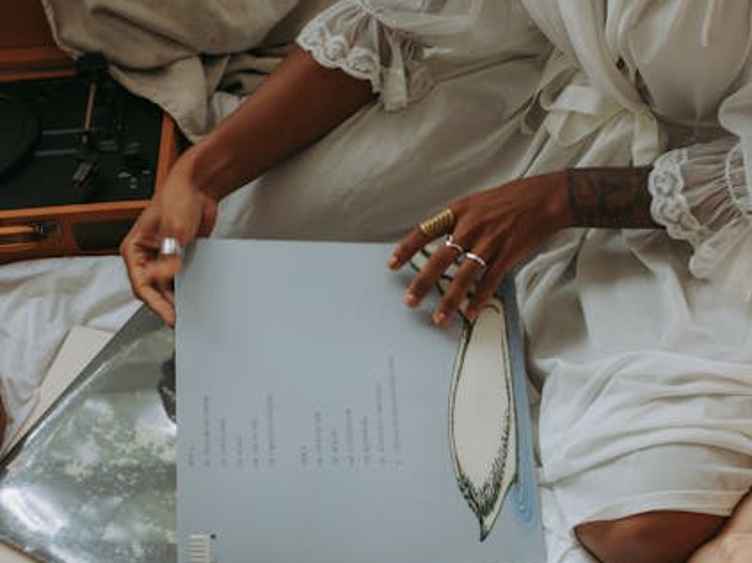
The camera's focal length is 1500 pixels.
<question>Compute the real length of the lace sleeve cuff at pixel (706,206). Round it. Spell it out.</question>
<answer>twelve centimetres</answer>
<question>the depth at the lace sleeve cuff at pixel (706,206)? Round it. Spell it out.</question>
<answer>one hundred twenty-four centimetres</answer>
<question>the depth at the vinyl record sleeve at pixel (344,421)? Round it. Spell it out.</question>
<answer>one hundred twenty-seven centimetres</answer>
